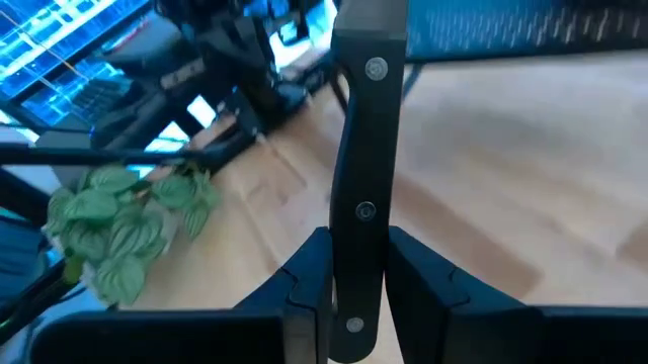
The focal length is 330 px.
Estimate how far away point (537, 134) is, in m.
0.337
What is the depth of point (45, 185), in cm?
46.7
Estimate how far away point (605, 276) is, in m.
0.236
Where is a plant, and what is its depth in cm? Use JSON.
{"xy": [104, 223], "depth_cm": 40.9}
